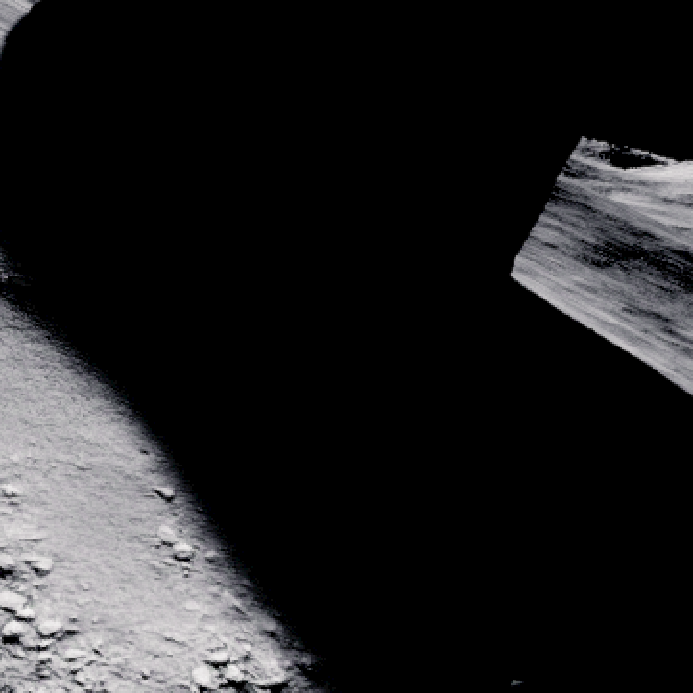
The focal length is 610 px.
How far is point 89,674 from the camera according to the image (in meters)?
0.87

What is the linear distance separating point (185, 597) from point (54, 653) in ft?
0.95

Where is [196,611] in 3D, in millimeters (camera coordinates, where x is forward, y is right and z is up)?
(1106, -294, -520)

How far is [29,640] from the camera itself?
881 mm

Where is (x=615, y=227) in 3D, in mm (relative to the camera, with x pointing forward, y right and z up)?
(62558, 23552, 9864)

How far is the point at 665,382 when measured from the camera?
10770mm

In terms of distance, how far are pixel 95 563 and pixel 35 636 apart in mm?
214

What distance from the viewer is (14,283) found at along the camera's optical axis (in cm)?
211

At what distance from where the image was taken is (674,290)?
5018 centimetres

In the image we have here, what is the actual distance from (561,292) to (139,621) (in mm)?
30824

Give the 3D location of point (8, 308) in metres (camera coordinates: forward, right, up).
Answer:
(1.93, -1.12, 0.12)

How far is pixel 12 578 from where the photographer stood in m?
0.98

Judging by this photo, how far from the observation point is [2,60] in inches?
256

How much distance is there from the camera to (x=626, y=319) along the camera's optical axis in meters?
33.7

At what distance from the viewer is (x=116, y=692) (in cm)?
87
